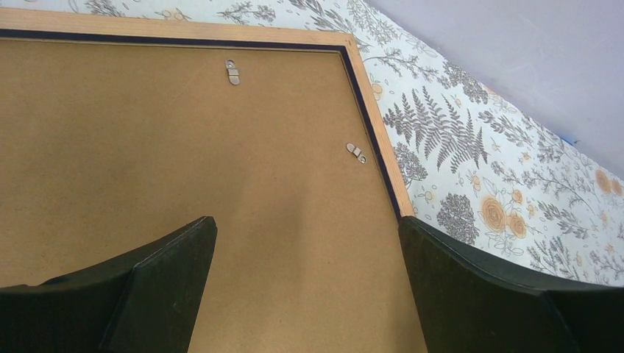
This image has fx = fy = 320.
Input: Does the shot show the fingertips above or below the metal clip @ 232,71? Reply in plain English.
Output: The fingertips appear below the metal clip @ 232,71 in the shot.
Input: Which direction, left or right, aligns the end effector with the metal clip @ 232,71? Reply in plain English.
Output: left
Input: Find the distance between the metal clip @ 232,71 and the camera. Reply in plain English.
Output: Looks like 24.9 centimetres.
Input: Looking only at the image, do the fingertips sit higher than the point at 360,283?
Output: Yes.
